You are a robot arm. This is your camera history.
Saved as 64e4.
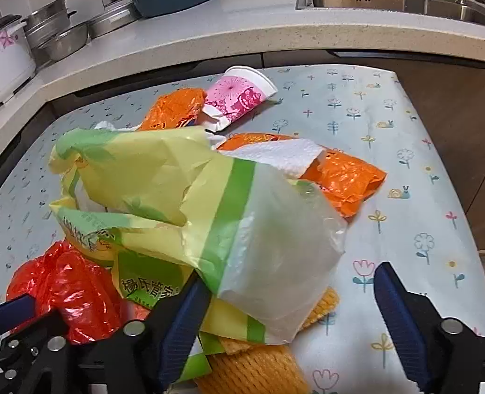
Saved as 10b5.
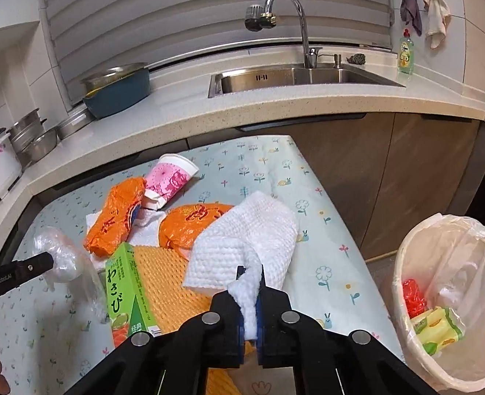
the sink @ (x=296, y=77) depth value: 81.1 cm.
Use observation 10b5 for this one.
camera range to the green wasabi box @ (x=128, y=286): 18.3 cm.
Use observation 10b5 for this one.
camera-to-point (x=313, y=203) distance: 26.9 cm.
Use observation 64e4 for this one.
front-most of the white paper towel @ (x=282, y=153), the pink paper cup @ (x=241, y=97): The white paper towel.
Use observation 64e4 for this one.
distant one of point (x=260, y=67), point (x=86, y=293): Point (x=260, y=67).
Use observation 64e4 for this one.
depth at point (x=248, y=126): 31.9 cm.
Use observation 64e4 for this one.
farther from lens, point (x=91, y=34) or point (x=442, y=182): Point (x=91, y=34).
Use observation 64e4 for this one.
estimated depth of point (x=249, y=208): 9.8 cm.
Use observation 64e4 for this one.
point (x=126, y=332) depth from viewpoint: 7.6 cm.
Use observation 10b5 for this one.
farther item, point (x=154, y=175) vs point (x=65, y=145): Point (x=65, y=145).
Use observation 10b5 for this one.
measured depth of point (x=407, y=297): 28.8 cm.
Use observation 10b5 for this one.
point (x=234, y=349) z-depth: 6.5 cm.
